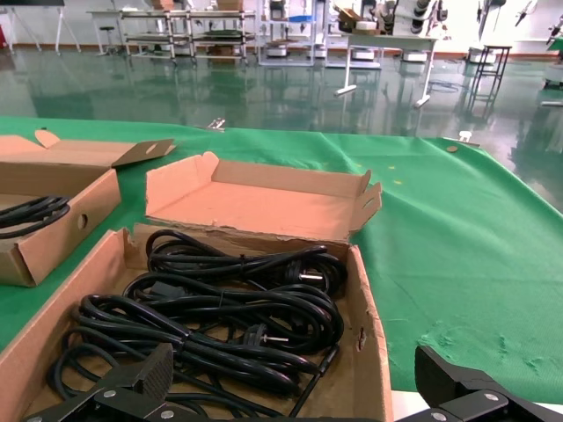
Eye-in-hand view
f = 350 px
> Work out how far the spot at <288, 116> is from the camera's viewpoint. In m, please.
Its depth is about 2.980m.
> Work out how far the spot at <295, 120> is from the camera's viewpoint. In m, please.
Its depth is about 2.899m.
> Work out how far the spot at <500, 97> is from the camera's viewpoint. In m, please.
Its depth is about 3.363m.
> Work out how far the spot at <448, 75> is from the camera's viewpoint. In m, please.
Its depth is about 3.939m.
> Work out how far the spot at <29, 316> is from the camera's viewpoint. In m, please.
Its depth is about 0.310m.
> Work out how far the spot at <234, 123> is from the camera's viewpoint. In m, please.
Its depth is about 2.879m.
